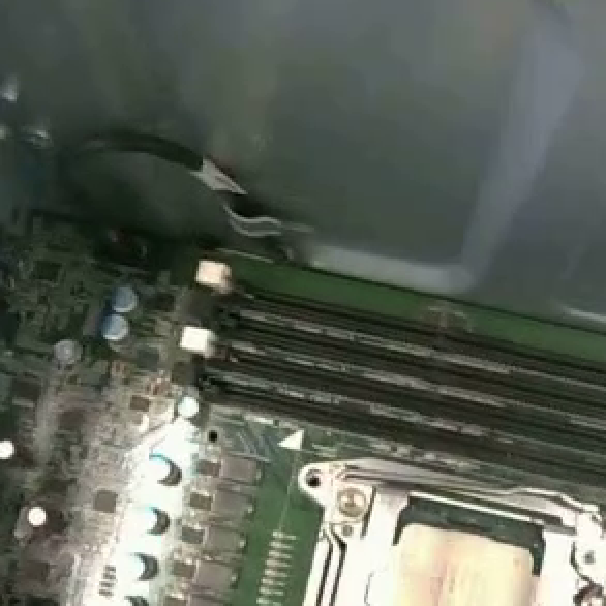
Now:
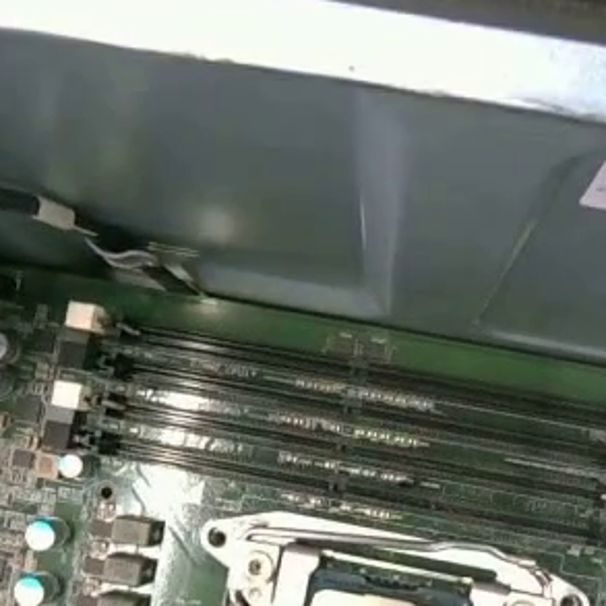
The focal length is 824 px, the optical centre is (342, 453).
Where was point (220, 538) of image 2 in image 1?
[316, 480]
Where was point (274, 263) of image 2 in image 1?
[385, 233]
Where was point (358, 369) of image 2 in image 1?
[444, 336]
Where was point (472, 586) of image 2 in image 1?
[543, 527]
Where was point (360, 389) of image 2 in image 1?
[445, 354]
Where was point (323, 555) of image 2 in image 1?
[411, 496]
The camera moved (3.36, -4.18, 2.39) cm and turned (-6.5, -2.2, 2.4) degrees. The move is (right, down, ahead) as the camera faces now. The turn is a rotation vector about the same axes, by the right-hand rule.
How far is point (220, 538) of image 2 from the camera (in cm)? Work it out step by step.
In image 1: (316, 480)
Lens distortion: small
Corrected for the turn = (316, 480) rotated by (6.5, 2.2, -2.4) degrees = (347, 387)
Parallax in y = 387 - 538 = -151 px
Pixels from centre = 387 - 453 = -66 px
Depth = (focal length × move down - pixels from centre × move ahead) / parallax = (824 × (-4.18) - (-66) × 2.39) / (-151) = (-3444.32 - (-157.74)) / (-151) = -3286.58 / (-151) = 21.8 cm
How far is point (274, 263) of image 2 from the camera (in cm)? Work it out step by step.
In image 1: (385, 233)
Lens distortion: small
Corrected for the turn = (385, 233) rotated by (6.5, 2.2, -2.4) degrees = (407, 126)
Parallax in y = 126 - 263 = -137 px
Pixels from centre = 126 - 453 = -327 px
Depth = (focal length × move down - pixels from centre × move ahead) / parallax = (824 × (-4.18) - (-327) × 2.39) / (-137) = (-3444.32 - (-781.53)) / (-137) = -2662.79 / (-137) = 19.4 cm
